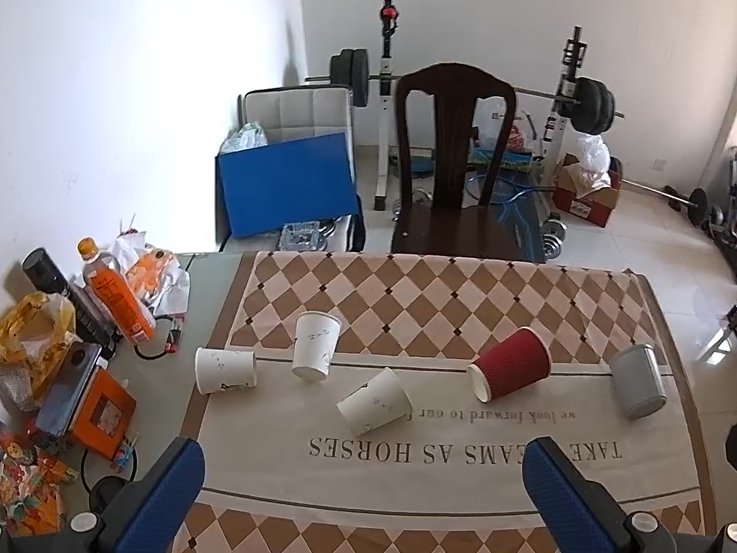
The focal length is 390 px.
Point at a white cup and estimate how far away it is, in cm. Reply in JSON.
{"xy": [317, 329], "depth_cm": 58.3}
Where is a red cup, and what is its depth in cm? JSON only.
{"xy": [517, 364], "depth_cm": 52.6}
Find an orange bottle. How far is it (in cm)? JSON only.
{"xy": [131, 315], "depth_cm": 59.2}
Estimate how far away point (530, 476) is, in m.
0.109
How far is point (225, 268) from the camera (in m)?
0.765
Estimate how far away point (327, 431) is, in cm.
55.0
